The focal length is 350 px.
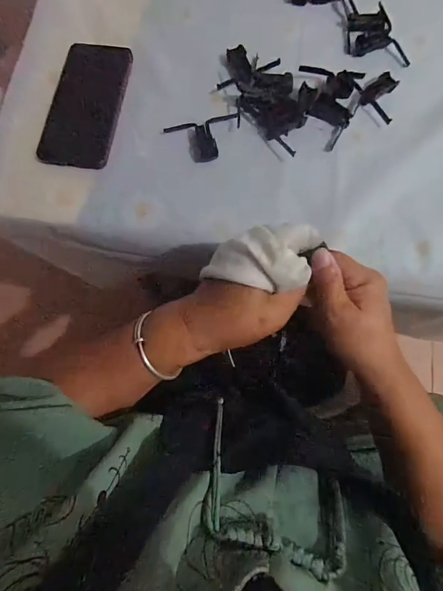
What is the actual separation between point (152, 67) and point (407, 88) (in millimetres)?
312

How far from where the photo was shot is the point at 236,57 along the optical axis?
41.9 centimetres

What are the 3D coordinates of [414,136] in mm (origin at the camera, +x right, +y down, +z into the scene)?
(221, -182, 397)

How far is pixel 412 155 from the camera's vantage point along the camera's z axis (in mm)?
391

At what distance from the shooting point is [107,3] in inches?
17.44

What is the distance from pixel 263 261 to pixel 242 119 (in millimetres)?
240

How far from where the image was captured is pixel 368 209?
38.2 cm

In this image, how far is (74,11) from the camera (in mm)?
432

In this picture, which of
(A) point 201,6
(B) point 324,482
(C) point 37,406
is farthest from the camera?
(A) point 201,6

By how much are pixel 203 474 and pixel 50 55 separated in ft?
1.59

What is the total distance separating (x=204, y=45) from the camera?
43.6 cm

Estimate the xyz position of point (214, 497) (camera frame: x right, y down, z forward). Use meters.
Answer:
(-0.005, 0.134, 0.229)

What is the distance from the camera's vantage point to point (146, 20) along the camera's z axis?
44.2cm

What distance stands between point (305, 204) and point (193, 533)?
32.0 centimetres

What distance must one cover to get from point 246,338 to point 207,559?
5.39 inches

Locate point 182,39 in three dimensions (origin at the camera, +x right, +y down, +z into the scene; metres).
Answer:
(-0.050, -0.324, 0.437)

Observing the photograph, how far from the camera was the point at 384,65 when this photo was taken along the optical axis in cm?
42.6

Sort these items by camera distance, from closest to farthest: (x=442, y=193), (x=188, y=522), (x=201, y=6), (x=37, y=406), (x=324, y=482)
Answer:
1. (x=188, y=522)
2. (x=37, y=406)
3. (x=324, y=482)
4. (x=442, y=193)
5. (x=201, y=6)

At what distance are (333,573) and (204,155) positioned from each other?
1.254 ft

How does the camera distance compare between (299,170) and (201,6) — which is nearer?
(299,170)

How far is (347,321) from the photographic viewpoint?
0.889 feet

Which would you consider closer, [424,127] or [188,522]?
[188,522]

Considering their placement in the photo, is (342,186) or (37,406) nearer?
(37,406)
